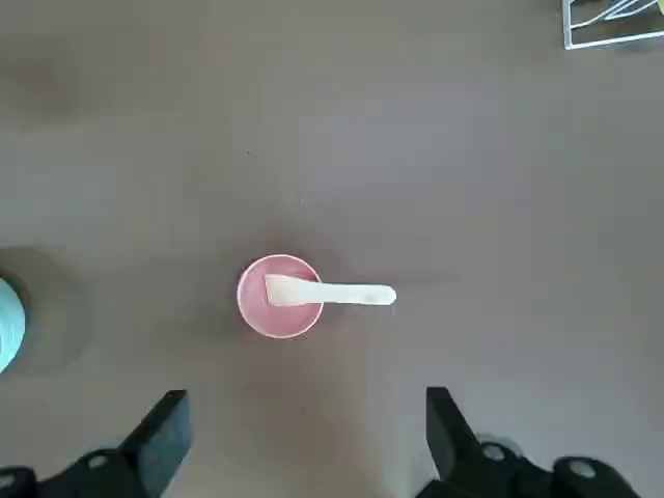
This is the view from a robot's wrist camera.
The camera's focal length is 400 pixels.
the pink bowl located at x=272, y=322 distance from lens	581 mm
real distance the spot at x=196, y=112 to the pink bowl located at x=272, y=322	319 mm
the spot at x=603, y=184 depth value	595 mm
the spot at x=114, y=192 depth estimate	585 mm
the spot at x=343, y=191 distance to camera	591 mm
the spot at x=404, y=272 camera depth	612 mm
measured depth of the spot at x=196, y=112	570 mm
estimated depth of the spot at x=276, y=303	599 mm
